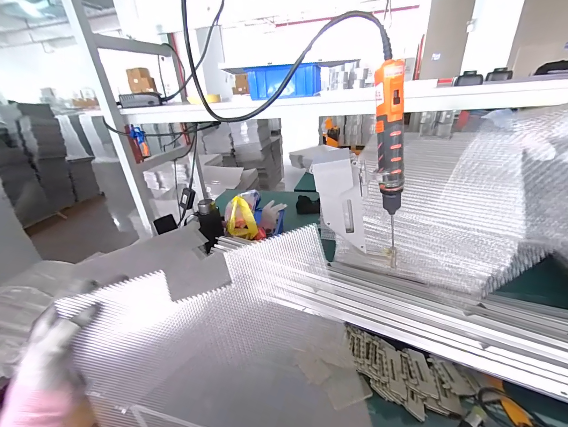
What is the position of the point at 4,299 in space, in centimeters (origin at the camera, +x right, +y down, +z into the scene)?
(-215.4, 65.8, 197.0)

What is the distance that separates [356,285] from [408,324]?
0.14 m

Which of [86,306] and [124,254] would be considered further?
[124,254]

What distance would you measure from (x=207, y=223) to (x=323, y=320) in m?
0.54

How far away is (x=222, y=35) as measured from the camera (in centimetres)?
69.5

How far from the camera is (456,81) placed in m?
0.53

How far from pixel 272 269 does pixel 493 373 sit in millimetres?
511

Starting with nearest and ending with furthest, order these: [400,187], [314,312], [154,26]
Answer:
[400,187], [314,312], [154,26]

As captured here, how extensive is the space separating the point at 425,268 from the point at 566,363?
26.1cm

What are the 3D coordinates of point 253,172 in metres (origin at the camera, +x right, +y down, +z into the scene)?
(-0.277, -0.372, 2.320)

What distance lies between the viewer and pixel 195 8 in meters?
0.67

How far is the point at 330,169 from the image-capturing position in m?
0.36

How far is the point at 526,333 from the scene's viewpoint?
49.3 centimetres

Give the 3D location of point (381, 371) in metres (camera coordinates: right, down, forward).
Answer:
(0.193, 0.312, 0.507)

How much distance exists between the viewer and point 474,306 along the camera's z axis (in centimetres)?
54.3

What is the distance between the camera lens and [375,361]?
1.718ft

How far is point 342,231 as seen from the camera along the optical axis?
43.7 cm

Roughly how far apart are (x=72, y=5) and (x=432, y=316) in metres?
1.06

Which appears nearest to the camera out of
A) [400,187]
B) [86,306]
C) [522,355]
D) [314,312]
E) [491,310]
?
[86,306]

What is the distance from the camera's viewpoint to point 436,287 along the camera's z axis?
1.957 ft

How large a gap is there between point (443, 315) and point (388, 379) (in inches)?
7.34

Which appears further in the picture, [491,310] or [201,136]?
[201,136]

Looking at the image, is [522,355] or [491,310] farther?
[491,310]
